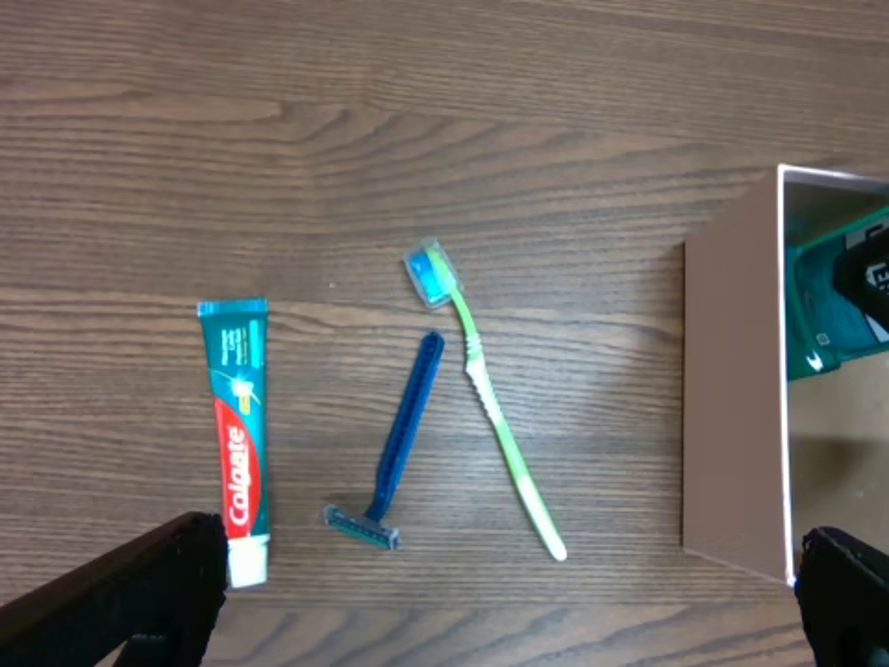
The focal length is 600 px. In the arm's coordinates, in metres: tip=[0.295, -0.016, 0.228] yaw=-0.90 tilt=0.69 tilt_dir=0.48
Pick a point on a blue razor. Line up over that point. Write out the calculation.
Blue razor: pixel (362, 527)
Spot straight below the gripper: (438, 493)
Gap right in the image ≈ -0.039 m
Gap up in the image ≈ -0.017 m
Image right, in the arm's axes = (cos(yaw), sin(yaw)) = (cos(-0.90), sin(-0.90)) = (0.622, -0.783)
Image up, in the arm's axes = (-sin(yaw), cos(yaw)) = (0.783, 0.622)
Move = gap right × image right + gap up × image up = -0.039 × (0.622, -0.783) + (-0.017) × (0.783, 0.622) = (-0.038, 0.020) m
Target = tip + move = (0.295, -0.016) + (-0.038, 0.020) = (0.257, 0.004) m
Distance to move = √((-0.038)² + 0.020²) = 0.043 m
Lined up to begin with (within 0.02 m)? 0.043 ≥ 0.02, so no
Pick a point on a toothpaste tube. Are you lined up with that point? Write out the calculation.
Toothpaste tube: pixel (234, 321)
Spot straight below the gripper: (438, 493)
Gap right in the image ≈ -0.111 m
Gap up in the image ≈ 0.088 m
Image right, in the arm's axes = (cos(yaw), sin(yaw)) = (cos(-0.90), sin(-0.90)) = (0.622, -0.783)
Image up, in the arm's axes = (-sin(yaw), cos(yaw)) = (0.783, 0.622)
Move = gap right × image right + gap up × image up = -0.111 × (0.622, -0.783) + 0.088 × (0.783, 0.622) = (0.000, 0.142) m
Target = tip + move = (0.295, -0.016) + (0.000, 0.142) = (0.295, 0.126) m
Distance to move = √(0.000² + 0.142²) = 0.142 m
Lined up (within 0.02 m)? 0.142 ≥ 0.02, so no
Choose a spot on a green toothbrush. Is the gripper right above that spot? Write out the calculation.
Green toothbrush: pixel (430, 271)
Spot straight below the gripper: (438, 493)
Gap right in the image ≈ -0.009 m
Gap up in the image ≈ 0.121 m
Image right, in the arm's axes = (cos(yaw), sin(yaw)) = (cos(-0.90), sin(-0.90)) = (0.622, -0.783)
Image up, in the arm's axes = (-sin(yaw), cos(yaw)) = (0.783, 0.622)
Move = gap right × image right + gap up × image up = -0.009 × (0.622, -0.783) + 0.121 × (0.783, 0.622) = (0.089, 0.082) m
Target = tip + move = (0.295, -0.016) + (0.089, 0.082) = (0.384, 0.066) m
Distance to move = √(0.089² + 0.082²) = 0.121 m
Lined up (within 0.02 m)? 0.121 ≥ 0.02, so no
